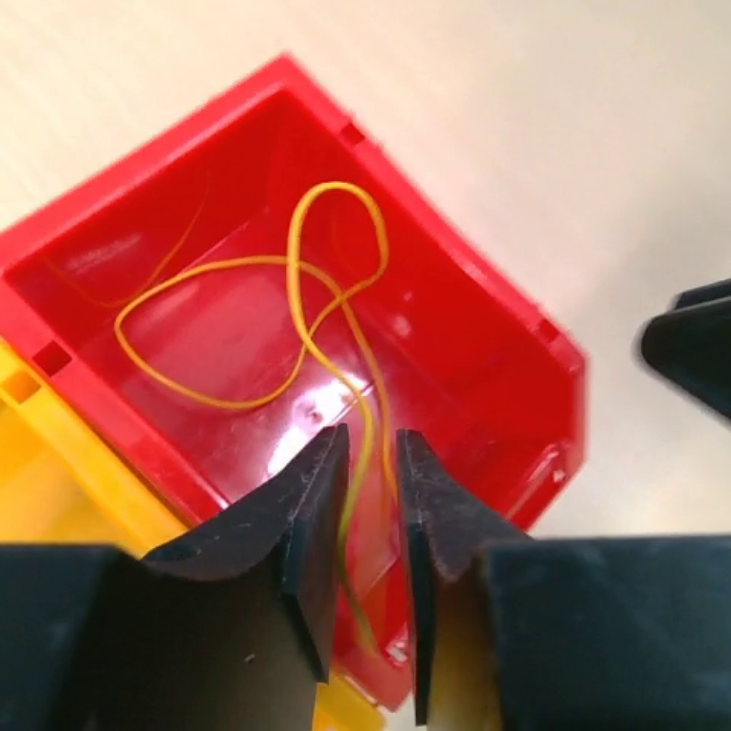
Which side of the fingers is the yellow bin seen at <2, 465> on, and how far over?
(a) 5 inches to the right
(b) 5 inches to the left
b
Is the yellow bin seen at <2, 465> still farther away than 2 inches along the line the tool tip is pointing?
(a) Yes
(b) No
b
